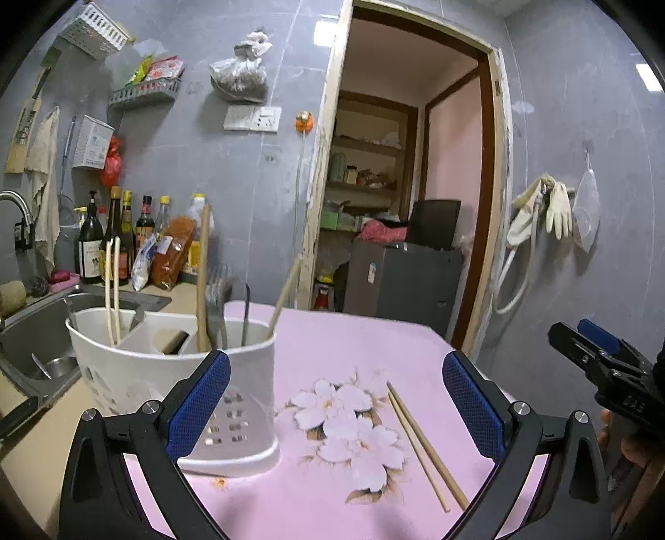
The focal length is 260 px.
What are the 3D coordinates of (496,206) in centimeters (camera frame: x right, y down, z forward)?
(65.0, -29.5, 84.1)

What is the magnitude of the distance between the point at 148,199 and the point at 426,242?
143.5cm

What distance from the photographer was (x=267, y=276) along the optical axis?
768mm

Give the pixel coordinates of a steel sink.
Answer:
[38, 332]

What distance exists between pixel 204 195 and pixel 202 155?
13.1 cm

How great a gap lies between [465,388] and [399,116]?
2383 millimetres

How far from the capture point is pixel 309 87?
2.101 ft

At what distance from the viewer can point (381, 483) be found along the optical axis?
17.2cm

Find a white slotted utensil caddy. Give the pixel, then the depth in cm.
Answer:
[175,374], 13.0 cm

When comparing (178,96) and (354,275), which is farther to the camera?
(354,275)

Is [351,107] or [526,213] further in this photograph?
[351,107]

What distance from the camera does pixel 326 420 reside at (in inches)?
9.96

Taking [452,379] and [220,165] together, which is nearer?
[452,379]

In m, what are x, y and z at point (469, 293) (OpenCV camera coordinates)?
(0.582, 0.058, 0.991)

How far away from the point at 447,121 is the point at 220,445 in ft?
6.600

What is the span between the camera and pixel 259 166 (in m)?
0.684

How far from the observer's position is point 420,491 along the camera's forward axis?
0.534 feet

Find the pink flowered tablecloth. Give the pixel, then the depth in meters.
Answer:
(341, 341), 0.451 meters

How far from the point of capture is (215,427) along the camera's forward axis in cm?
14.9

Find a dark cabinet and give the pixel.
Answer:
(403, 283)

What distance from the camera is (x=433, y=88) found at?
1.539 metres
